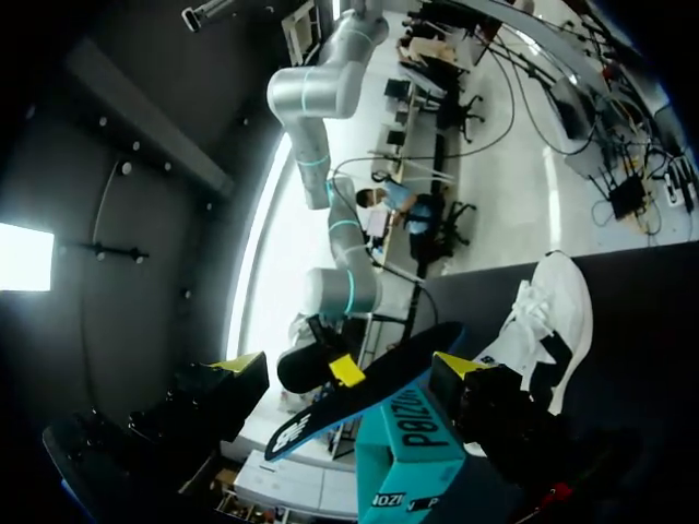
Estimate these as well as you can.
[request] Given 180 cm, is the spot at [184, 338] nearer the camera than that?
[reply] No
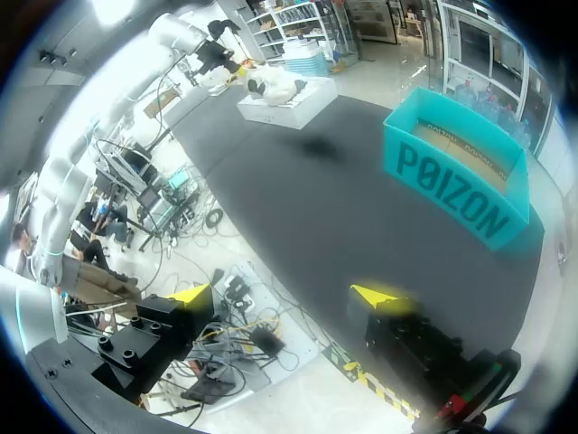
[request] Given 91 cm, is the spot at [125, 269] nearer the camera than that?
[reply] No
